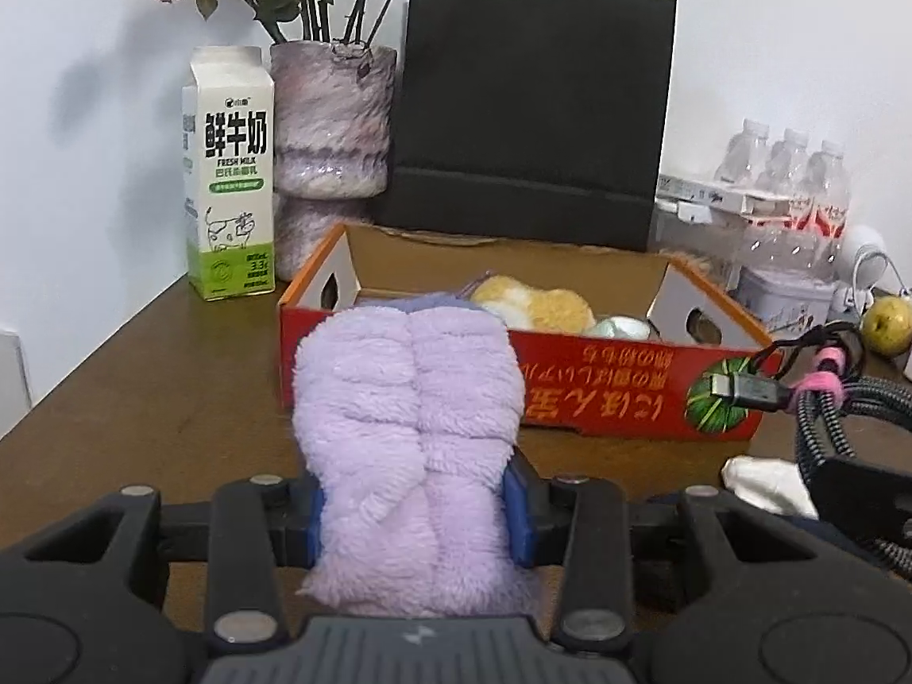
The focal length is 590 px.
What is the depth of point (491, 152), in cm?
53.7
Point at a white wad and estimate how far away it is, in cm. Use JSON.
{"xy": [770, 482], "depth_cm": 28.9}
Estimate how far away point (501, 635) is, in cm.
5.9
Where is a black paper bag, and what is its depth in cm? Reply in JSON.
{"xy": [528, 113], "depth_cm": 52.3}
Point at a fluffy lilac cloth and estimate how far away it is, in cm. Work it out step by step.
Location: (409, 415)
Edges: (305, 464), (513, 454)
Size in pixels = √((513 − 305)² + (464 − 454)²) = 208 px
Actual size ≈ 4.7 cm
Distance = focal length × actual size / size in pixels = 590 × 4.7 / 208 = 13.3 cm
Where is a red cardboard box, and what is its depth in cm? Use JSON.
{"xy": [584, 399], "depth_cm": 35.3}
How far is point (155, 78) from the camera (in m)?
0.623
